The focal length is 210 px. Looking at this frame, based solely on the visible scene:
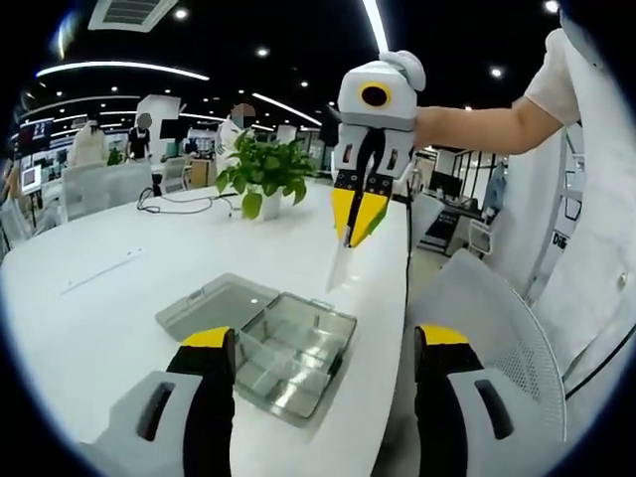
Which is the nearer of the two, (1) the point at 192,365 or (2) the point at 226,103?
(1) the point at 192,365

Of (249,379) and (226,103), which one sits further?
(226,103)

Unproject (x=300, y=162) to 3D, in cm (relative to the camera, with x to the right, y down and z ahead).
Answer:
(-7.4, -25.1, 67.0)

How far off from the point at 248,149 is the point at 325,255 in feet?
1.470

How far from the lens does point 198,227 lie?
1.875ft

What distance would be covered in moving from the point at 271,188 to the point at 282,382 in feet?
1.912

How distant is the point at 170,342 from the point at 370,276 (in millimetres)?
415

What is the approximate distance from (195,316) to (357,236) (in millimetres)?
238

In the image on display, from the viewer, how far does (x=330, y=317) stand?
0.891ft

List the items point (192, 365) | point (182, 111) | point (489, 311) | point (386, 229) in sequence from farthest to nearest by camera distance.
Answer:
point (182, 111) > point (386, 229) > point (489, 311) > point (192, 365)

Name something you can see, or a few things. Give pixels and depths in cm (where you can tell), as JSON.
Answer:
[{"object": "box", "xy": [289, 359], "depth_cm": 18.3}, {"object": "divider", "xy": [338, 266]}]

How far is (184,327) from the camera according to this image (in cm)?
20.7

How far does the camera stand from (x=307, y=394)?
7.35 inches

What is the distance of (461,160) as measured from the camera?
4.360 metres

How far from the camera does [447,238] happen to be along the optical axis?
2.654m

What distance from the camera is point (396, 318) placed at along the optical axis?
0.336 m

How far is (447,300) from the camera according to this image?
0.277 metres

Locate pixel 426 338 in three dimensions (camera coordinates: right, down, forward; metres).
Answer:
(0.052, 0.051, 0.087)
